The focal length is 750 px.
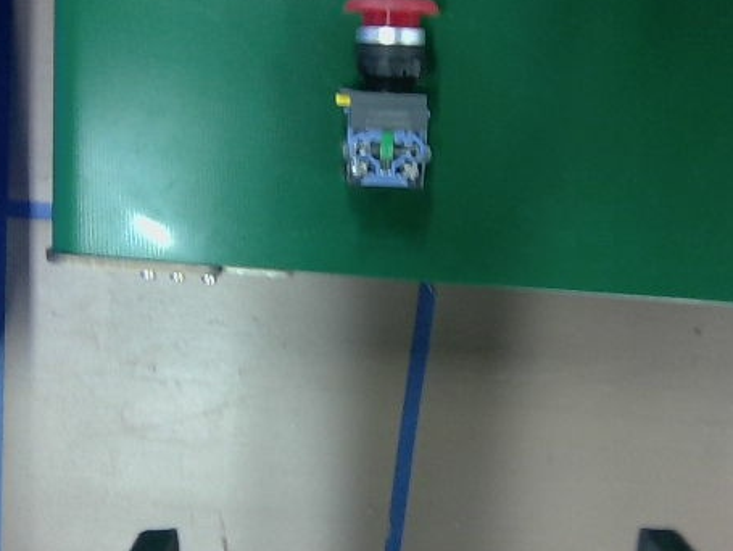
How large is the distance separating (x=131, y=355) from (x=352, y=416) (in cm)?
13.2

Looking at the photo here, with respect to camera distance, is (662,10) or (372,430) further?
(372,430)

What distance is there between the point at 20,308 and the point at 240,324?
0.124 metres

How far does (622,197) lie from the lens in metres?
0.352

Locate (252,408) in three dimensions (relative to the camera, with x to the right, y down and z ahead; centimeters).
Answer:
(-6.7, 7.8, 43.7)

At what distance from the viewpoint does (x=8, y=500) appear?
17.37 inches

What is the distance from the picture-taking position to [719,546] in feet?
1.542

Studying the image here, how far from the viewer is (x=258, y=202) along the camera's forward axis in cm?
34.3

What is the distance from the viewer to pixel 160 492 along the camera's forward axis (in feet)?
1.459

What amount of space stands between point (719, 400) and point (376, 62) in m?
0.293

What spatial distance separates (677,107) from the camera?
345 mm

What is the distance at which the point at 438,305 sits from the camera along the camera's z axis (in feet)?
1.411

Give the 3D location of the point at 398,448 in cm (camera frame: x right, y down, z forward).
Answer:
(1.9, 10.3, 44.6)

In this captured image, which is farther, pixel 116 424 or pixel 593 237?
pixel 116 424

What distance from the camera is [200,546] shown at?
0.453 m

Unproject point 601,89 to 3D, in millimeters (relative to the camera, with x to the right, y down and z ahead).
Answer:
(107, -85, 342)

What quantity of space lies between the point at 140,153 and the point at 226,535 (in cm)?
24.3

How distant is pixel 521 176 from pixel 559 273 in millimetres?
50

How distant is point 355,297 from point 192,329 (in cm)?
9.5

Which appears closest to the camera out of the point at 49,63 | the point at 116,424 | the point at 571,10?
the point at 571,10

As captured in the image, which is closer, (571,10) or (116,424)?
(571,10)

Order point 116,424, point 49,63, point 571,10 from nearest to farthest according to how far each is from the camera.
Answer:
point 571,10, point 49,63, point 116,424

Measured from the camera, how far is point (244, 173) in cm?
34.1
